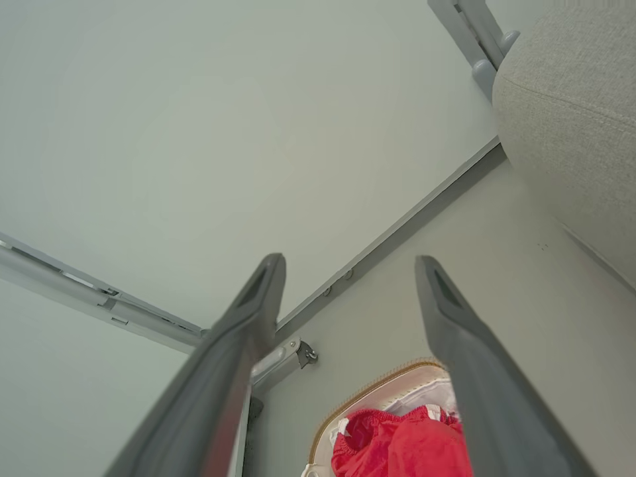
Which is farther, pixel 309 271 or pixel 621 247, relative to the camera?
pixel 309 271

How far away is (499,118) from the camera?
1.336ft

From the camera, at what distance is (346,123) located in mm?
664

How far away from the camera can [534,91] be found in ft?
1.01

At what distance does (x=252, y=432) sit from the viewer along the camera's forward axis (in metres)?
0.92

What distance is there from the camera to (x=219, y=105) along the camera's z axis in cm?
63.5

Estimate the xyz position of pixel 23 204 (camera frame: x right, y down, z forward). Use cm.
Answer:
(-63.6, -7.4, 71.8)

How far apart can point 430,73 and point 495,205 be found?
30.6cm

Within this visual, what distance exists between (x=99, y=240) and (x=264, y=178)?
0.42 m

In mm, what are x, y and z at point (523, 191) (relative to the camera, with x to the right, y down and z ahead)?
(424, -98, 641)

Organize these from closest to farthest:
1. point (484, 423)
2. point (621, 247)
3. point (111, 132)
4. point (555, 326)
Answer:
point (484, 423) < point (621, 247) < point (555, 326) < point (111, 132)

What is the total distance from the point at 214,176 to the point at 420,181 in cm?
46.1

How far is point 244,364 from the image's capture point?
0.263ft

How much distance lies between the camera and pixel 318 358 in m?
0.88

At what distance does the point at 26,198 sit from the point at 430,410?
89.0 cm

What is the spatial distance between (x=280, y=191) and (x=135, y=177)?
30.5 centimetres

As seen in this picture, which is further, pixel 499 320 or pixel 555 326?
pixel 499 320

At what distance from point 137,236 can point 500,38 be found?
88.2 cm

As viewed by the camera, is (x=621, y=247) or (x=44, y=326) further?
(x=44, y=326)

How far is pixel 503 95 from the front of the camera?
0.37 m

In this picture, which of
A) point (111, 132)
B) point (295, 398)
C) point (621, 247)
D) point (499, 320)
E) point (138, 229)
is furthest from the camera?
point (295, 398)

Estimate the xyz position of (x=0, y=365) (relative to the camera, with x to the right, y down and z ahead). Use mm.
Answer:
(-565, 226, 586)

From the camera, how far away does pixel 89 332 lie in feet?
2.39
